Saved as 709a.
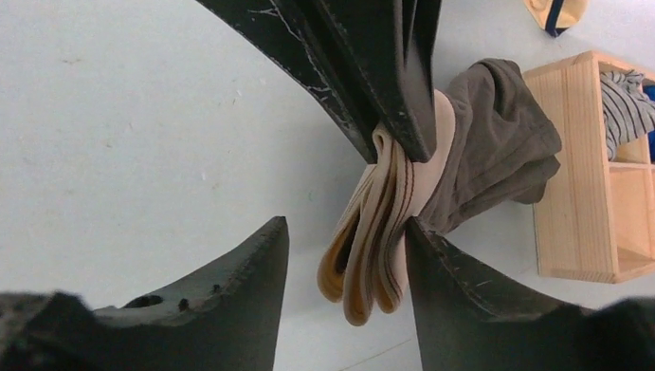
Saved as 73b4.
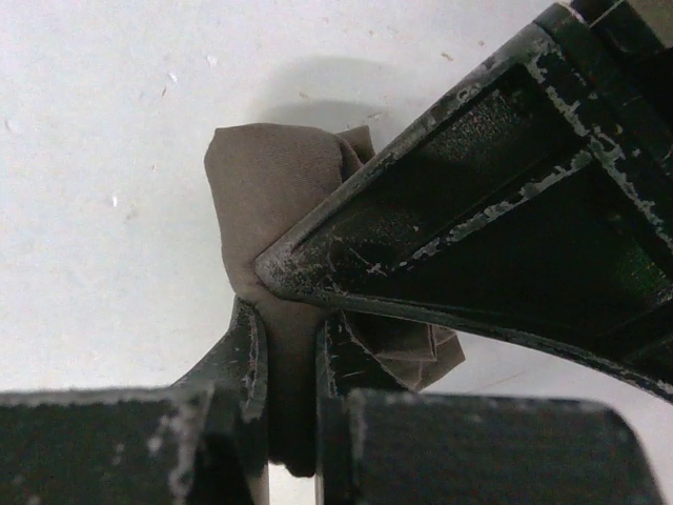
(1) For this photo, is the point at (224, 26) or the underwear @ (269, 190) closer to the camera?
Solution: underwear @ (269, 190)
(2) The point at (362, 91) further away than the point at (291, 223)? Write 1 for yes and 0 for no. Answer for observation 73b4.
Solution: 1
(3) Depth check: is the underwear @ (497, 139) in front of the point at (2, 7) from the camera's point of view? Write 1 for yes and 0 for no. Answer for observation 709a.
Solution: 0
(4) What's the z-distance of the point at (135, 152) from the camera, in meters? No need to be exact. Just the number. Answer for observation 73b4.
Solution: 0.13
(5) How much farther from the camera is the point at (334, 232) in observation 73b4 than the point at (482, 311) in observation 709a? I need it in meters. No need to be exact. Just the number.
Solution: 0.04
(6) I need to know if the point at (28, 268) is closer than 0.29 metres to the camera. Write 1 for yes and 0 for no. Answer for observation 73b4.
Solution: 1
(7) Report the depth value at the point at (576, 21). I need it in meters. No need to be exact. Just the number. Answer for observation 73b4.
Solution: 0.07
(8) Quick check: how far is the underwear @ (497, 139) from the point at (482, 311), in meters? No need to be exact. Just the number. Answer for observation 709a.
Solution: 0.18
